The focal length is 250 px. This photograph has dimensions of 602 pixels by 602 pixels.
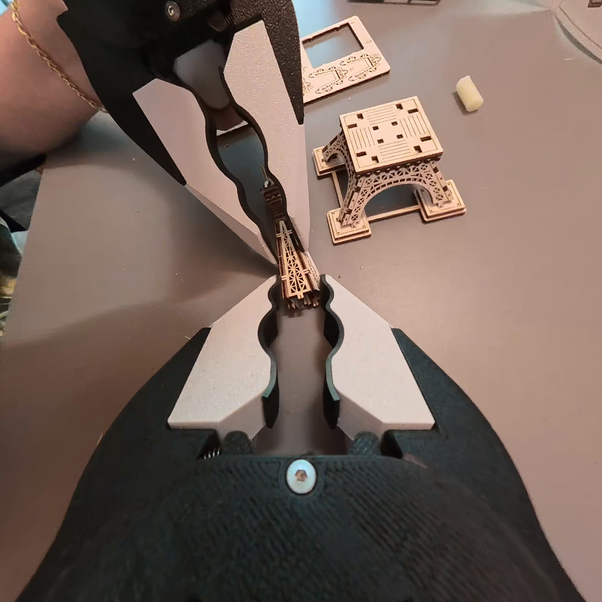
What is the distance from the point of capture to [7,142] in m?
0.245

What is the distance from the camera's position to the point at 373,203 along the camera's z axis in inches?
6.88

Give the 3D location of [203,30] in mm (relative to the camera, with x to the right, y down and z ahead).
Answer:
(-43, -120, 112)

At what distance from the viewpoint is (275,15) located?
107mm

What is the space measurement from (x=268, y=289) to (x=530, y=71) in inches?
10.07

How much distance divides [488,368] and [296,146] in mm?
150

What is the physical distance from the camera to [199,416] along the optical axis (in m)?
0.064

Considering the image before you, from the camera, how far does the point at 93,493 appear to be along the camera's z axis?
1.98 inches

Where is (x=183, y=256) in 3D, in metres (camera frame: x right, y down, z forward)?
(-0.089, -0.033, 0.191)

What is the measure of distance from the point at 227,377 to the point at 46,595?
0.046 meters

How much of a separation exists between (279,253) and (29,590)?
0.146 metres

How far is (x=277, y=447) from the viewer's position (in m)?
0.137

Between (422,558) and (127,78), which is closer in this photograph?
(422,558)

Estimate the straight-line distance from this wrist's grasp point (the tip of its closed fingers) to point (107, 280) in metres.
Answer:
0.158

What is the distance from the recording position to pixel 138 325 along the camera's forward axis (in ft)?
0.588

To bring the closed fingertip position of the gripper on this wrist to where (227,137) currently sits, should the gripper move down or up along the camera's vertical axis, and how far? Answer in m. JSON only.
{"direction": "up", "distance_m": 0.132}

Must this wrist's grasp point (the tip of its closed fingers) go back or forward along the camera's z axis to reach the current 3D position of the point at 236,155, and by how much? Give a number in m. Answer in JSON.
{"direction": "forward", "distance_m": 0.063}

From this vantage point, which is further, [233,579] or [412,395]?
[412,395]

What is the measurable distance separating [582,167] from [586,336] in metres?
0.108

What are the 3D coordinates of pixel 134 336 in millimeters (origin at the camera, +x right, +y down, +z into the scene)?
(-116, 25, 177)

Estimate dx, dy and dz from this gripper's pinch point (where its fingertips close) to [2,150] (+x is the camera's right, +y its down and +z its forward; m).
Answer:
(-0.297, -0.135, 0.098)

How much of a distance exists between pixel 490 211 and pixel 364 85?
0.503ft

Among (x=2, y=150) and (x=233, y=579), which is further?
(x=2, y=150)

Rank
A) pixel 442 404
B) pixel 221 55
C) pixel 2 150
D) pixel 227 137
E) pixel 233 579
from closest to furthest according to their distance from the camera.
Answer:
pixel 233 579 < pixel 442 404 < pixel 221 55 < pixel 227 137 < pixel 2 150

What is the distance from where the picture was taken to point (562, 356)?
12.6cm

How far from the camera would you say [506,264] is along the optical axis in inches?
5.72

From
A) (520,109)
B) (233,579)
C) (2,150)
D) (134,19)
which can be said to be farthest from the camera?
(2,150)
